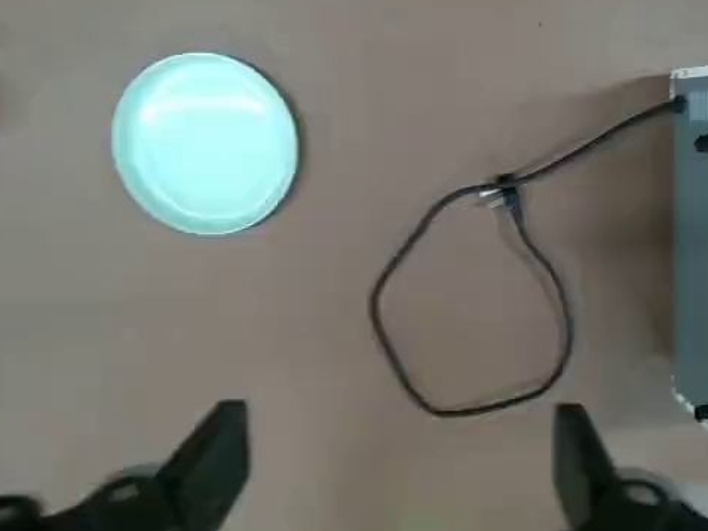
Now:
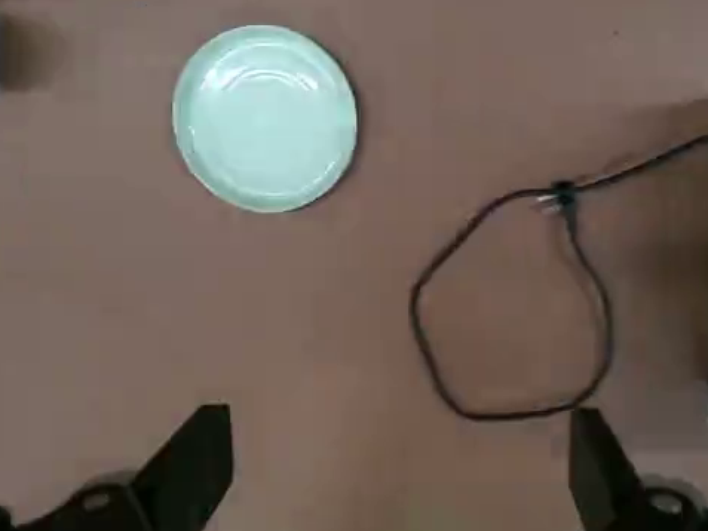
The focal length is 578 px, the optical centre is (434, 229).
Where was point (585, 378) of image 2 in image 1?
[550, 363]
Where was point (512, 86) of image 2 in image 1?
[444, 87]
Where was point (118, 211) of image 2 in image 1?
[70, 249]
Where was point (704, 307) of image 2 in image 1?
[656, 282]
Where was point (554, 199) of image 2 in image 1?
[497, 193]
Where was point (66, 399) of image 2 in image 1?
[39, 441]
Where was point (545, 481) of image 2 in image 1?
[523, 468]
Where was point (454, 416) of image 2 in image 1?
[426, 414]
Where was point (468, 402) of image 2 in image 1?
[438, 400]
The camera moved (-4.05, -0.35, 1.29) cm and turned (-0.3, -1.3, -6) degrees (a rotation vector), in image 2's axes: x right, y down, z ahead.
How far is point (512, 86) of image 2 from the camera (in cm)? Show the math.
Match in image 1: (444, 87)
Lens distortion: small
With the camera's turn undone = (444, 87) rotated by (0.3, 1.3, 6) degrees = (472, 86)
Parallax in x = 472 - 512 = -40 px
Pixels from centre = 472 - 434 = 38 px
Depth = (focal length × move right - pixels from centre × move ahead) / parallax = (578 × (-4.05) - 38 × 1.29) / (-40) = (-2340.9 - 49.02) / (-40) = -2389.92 / (-40) = 59.7 cm
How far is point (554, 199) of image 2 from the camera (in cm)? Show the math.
Match in image 1: (497, 193)
Lens distortion: small
With the camera's turn undone = (497, 193) rotated by (0.3, 1.3, 6) degrees = (514, 197)
Parallax in x = 514 - 554 = -40 px
Pixels from centre = 514 - 434 = 80 px
Depth = (focal length × move right - pixels from centre × move ahead) / parallax = (578 × (-4.05) - 80 × 1.29) / (-40) = (-2340.9 - 103.2) / (-40) = -2444.1 / (-40) = 61.1 cm
